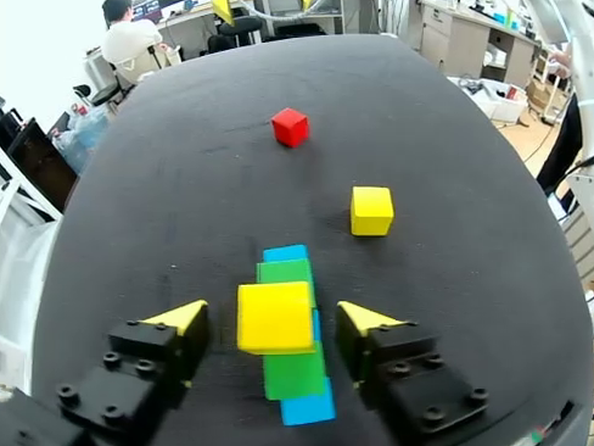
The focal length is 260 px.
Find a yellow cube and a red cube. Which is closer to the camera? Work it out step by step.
Yellow cube: pixel (371, 206), depth ≈ 19.4 cm
Red cube: pixel (290, 123), depth ≈ 27.2 cm
Depths: 19.4 < 27.2
Answer: yellow cube
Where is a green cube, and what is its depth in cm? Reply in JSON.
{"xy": [296, 374], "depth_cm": 10.9}
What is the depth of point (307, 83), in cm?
38.3
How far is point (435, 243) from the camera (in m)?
0.20
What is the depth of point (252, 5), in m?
1.65
